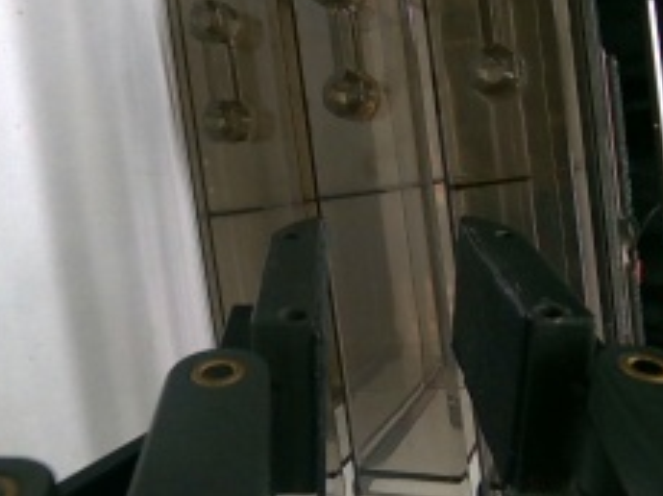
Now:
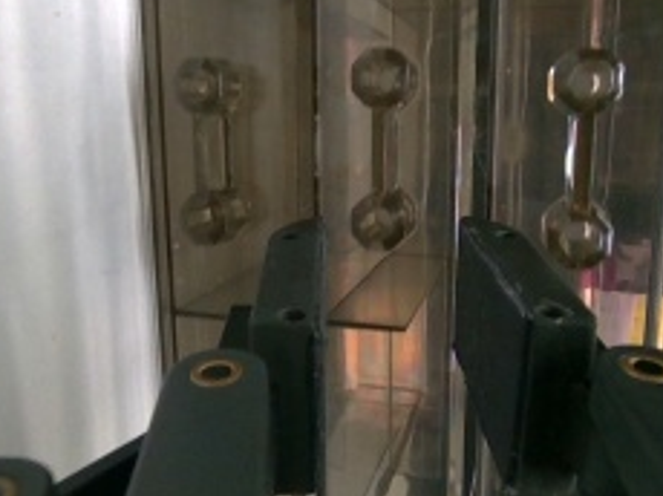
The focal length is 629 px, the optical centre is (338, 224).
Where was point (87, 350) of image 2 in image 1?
[139, 231]
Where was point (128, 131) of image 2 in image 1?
[161, 71]
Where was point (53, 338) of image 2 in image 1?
[110, 213]
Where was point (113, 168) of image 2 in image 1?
[151, 97]
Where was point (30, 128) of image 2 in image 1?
[83, 54]
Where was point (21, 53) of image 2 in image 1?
[74, 1]
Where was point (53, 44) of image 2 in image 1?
out of view
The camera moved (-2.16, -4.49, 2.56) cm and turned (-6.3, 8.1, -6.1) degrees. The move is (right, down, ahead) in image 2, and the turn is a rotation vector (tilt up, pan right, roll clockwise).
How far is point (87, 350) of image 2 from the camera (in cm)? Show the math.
In image 1: (139, 231)
Lens distortion: small
Corrected for the turn = (139, 231) rotated by (6.3, -8.1, 6.1) degrees = (38, 132)
Disparity in y = 132 - 350 = -218 px
Pixels from centre = 132 - 224 = -92 px
Depth = (focal length * move down - pixels from centre * move ahead) / disparity = (629 * (-4.49) - (-92) * 2.56) / (-218) = (-2824.21 - (-235.52)) / (-218) = -2588.69 / (-218) = 11.9 cm
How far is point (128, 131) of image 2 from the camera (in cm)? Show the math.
In image 1: (161, 71)
Lens distortion: small
Corrected for the turn = (161, 71) rotated by (6.3, -8.1, 6.1) degrees = (75, -39)
Disparity in y = -39 - 131 = -170 px
Pixels from centre = -39 - 224 = -263 px
Depth = (focal length * move down - pixels from centre * move ahead) / disparity = (629 * (-4.49) - (-263) * 2.56) / (-170) = (-2824.21 - (-673.28)) / (-170) = -2150.93 / (-170) = 12.7 cm
